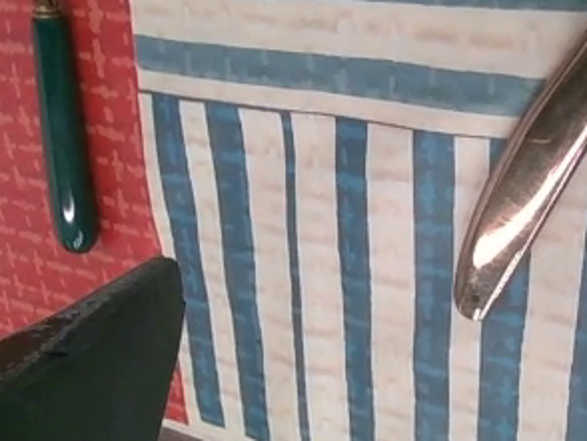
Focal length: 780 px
Question: Is the surface at column 564, row 164 less than 10 inches away from where the picture was taken?
Answer: yes

Question: Which is nearer to us in this shot, the surface at column 354, row 98 or the surface at column 258, row 324? Use a full sentence.
Answer: From the camera's viewpoint, the closer of the surface at column 354, row 98 and the surface at column 258, row 324 is the surface at column 354, row 98.

Question: Is it more than 9.8 inches from the camera to the surface at column 404, row 98?
Answer: no

Question: What's the camera's distance to the surface at column 30, row 190 in inches? Use a full sentence.
Answer: Seen from the camera, the surface at column 30, row 190 lies at a depth of 11.7 inches.

Question: I'd like the distance from the camera to the surface at column 74, row 32. In inches, please. Use a full sentence.
Answer: The distance from the camera to the surface at column 74, row 32 is 10.0 inches.

Question: depth of the surface at column 96, row 124
In inches, please. Use a full sentence.
Answer: The z-distance from the camera to the surface at column 96, row 124 is 10.4 inches.

Question: What's the length of the vector from the surface at column 564, row 164 to the surface at column 30, row 190 in inches? Use a full sentence.
Answer: The 3D distance between the surface at column 564, row 164 and the surface at column 30, row 190 comes to 7.8 inches.

Question: Based on this photo, what's the distance between the surface at column 74, row 32 and the surface at column 354, row 98 in inches? Use a full sentence.
Answer: In the real scene, the surface at column 74, row 32 and the surface at column 354, row 98 are separated by 3.9 inches, point to point.

